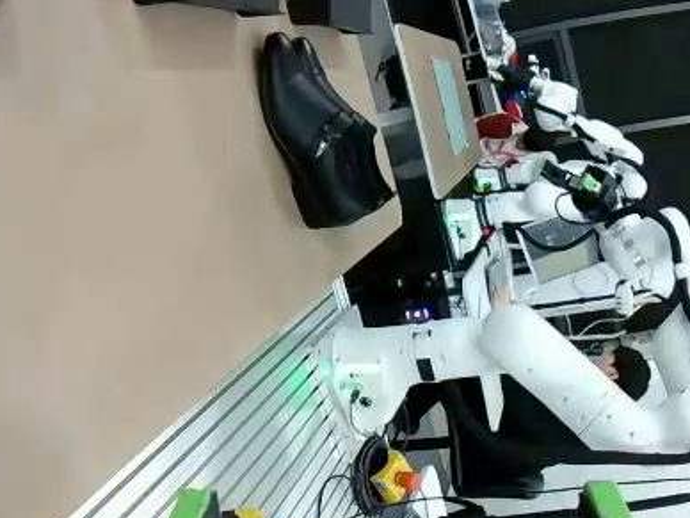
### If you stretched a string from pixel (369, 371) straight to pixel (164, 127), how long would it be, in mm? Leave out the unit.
654

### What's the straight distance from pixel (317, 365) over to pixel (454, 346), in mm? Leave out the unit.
244

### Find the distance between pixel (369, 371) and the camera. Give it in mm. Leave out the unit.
1132

